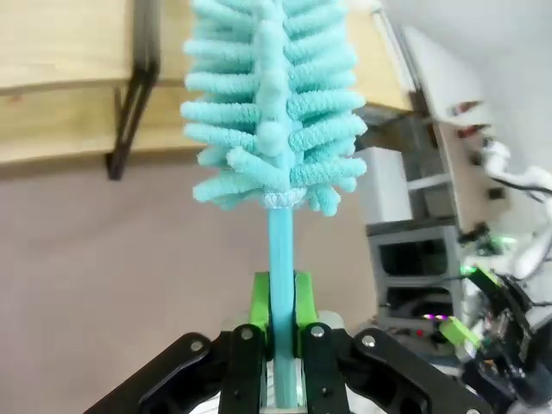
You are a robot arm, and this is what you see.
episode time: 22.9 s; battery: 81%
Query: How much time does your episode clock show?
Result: The episode clock shows 22.9 s.
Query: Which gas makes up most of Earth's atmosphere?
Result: Nitrogen
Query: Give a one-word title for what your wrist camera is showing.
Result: Cleaning
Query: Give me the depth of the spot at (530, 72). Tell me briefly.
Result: 1966 mm, roughly.
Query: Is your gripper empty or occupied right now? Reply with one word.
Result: Occupied
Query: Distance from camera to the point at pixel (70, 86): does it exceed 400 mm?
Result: no
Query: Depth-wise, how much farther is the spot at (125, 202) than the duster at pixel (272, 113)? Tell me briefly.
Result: 426 mm behind.
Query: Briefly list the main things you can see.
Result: Duster, gripper fingers, wooden table, floor, robot arm
